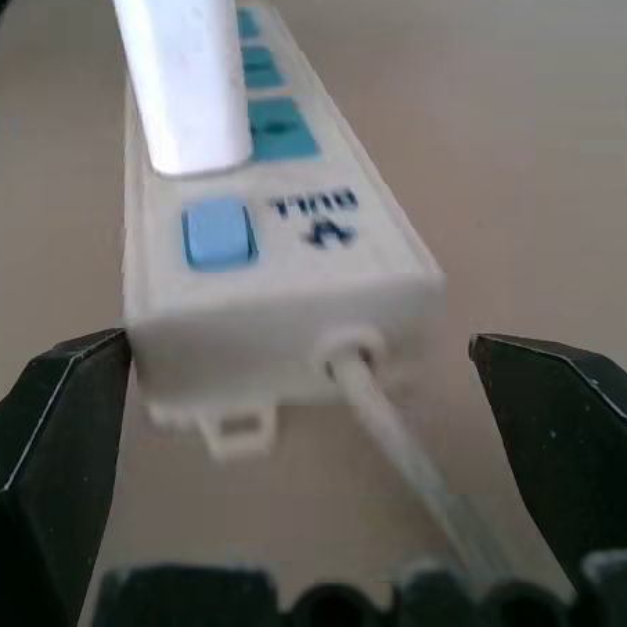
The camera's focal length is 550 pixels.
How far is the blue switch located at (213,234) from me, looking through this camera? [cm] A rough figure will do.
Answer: The blue switch located at (213,234) sits about 10 centimetres away.
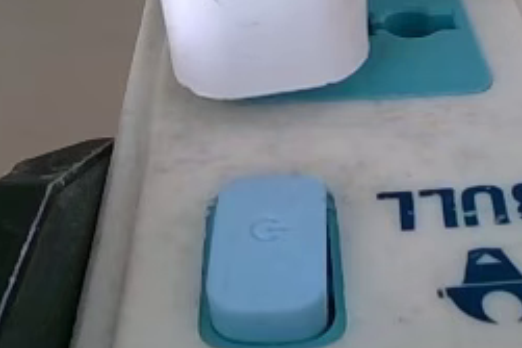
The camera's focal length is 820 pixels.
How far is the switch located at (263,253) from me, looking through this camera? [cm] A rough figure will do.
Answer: The switch located at (263,253) sits about 7 centimetres away.
